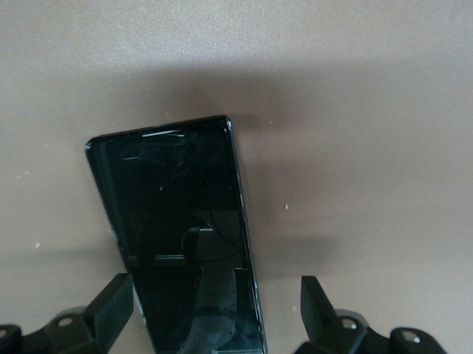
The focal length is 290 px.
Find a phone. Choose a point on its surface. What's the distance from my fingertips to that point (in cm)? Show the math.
Where the fingertips would meet: at (219, 282), depth ≈ 16.4 cm
Phone: at (168, 180), depth ≈ 14.1 cm
Forward = object depth - fingertip depth = 14.1 - 16.4 = -2.3 cm
Right of the fingertips ≈ -2.4 cm
Down from the fingertips ≈ -5.9 cm
Distance = sqrt(forward^2 + right^2 + down^2) = sqrt((-2.3)^2 + (-2.4)^2 + (-5.9)^2) = 6.8 cm
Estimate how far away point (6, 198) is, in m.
0.15
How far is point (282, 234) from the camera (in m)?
0.17
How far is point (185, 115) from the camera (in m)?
0.14
